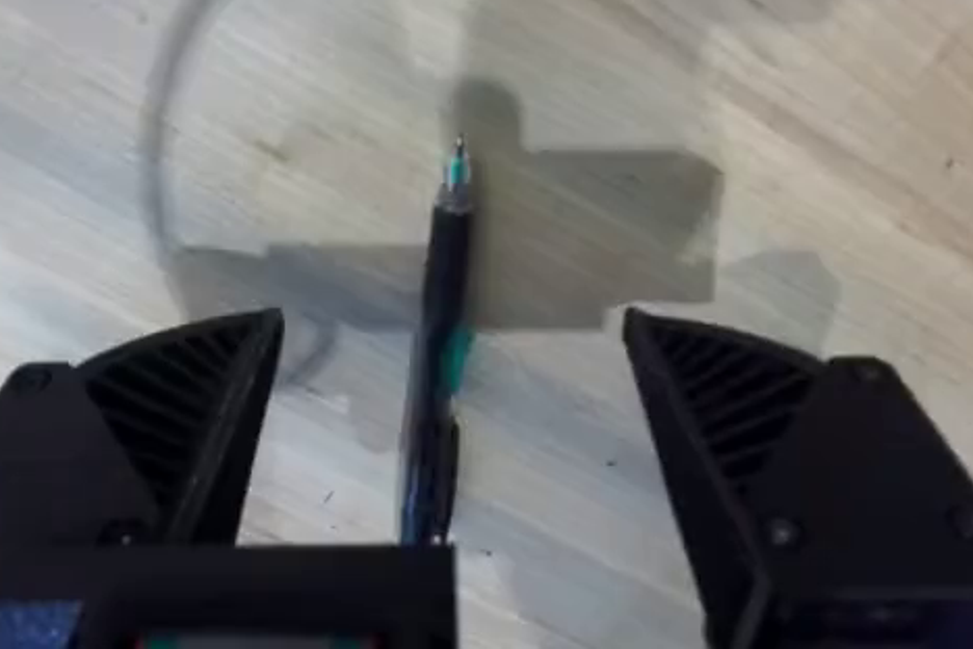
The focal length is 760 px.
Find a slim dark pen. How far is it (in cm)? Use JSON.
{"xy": [441, 340], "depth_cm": 21.7}
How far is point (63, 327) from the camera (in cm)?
23.2
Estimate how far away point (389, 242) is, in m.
0.215
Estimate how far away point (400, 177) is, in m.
0.207
